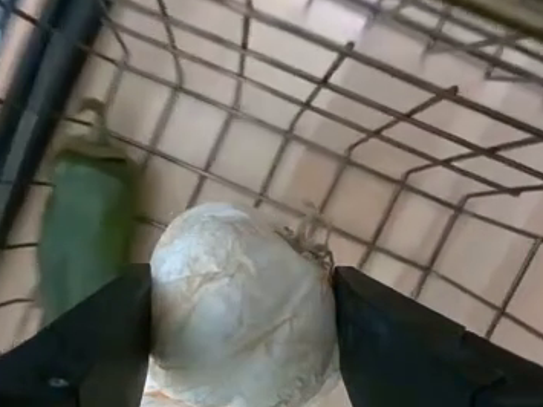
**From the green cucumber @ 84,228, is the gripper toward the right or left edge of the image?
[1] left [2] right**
[2]

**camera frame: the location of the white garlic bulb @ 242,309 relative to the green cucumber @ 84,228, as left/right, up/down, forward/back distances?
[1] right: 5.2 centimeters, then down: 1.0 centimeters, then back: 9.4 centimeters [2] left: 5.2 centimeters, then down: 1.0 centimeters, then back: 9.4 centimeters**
[1]

